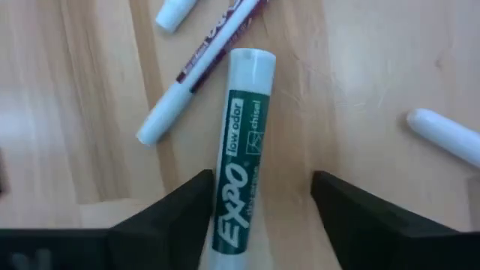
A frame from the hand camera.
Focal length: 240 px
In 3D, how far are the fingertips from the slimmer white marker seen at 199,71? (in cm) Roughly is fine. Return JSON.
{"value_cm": 5}
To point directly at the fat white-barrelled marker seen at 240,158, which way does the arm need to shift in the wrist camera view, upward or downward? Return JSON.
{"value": "up"}
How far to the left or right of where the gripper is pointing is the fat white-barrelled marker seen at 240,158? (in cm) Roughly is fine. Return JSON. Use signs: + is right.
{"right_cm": -1}
